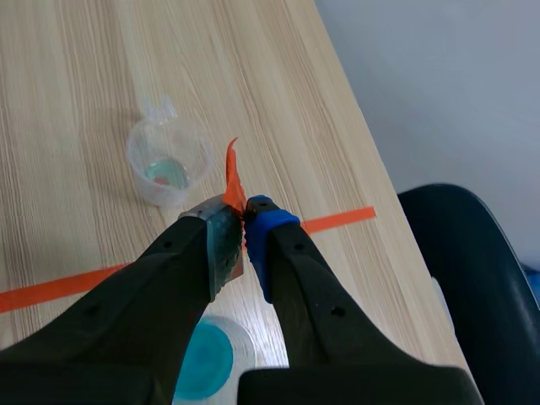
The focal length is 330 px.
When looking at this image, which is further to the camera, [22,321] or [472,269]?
[472,269]

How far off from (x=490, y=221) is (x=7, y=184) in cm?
68.3

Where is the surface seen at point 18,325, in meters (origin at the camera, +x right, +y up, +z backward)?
(-0.259, -0.125, -0.328)

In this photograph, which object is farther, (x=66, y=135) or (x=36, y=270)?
(x=66, y=135)

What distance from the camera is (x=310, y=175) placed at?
0.53 m

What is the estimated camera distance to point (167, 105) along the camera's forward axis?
0.41 metres

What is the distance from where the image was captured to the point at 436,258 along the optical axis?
58.9 centimetres

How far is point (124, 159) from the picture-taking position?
428 millimetres

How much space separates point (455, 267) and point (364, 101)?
679mm

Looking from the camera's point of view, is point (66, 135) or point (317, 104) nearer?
point (66, 135)

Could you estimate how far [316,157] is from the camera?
0.55 metres

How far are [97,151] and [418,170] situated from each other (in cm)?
113.9

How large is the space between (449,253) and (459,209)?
7.9cm

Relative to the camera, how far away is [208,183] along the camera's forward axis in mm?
461

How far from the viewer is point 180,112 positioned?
1.582ft

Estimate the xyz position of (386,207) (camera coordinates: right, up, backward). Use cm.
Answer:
(19.2, -1.1, -57.2)

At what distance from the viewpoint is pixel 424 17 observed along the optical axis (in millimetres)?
802

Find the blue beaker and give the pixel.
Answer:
(202, 362)
